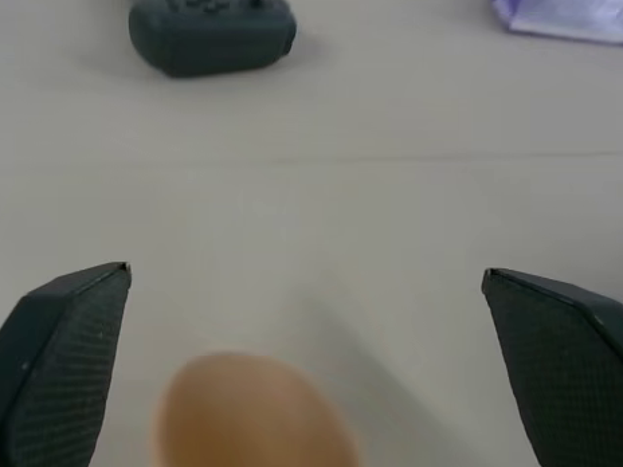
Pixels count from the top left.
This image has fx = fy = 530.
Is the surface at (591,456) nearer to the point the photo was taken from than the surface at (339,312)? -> yep
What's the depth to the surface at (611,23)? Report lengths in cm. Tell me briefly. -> Maybe 42.4 cm.
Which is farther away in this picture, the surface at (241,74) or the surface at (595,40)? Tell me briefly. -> The surface at (595,40).
